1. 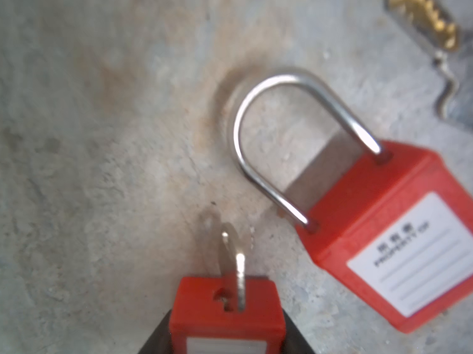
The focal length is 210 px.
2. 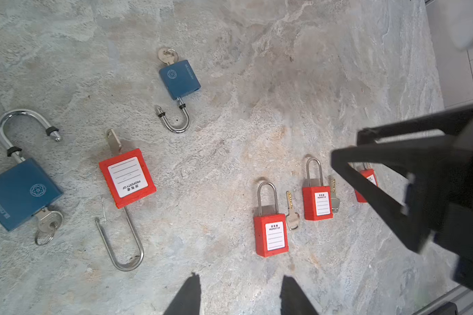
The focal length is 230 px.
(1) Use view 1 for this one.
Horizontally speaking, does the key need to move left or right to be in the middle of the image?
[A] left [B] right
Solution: A
